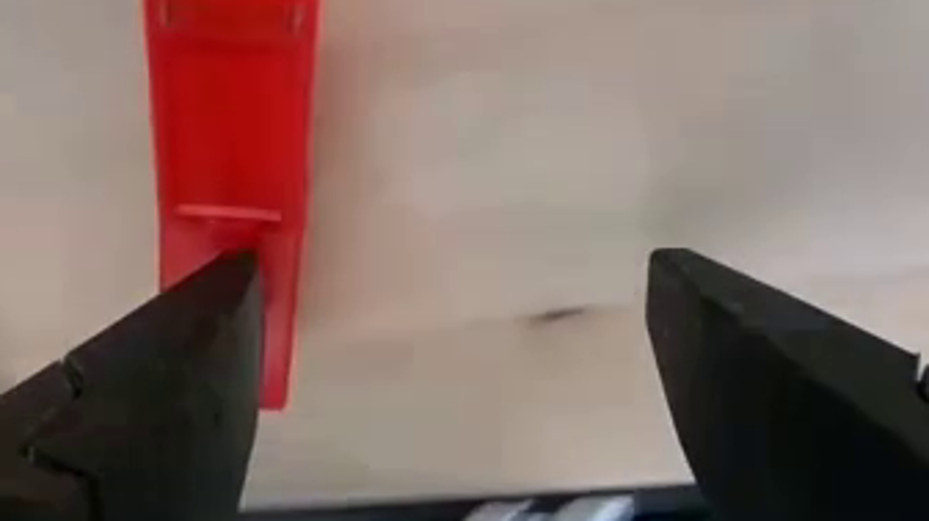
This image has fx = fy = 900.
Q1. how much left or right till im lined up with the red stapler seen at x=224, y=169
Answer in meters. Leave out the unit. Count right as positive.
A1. -0.027

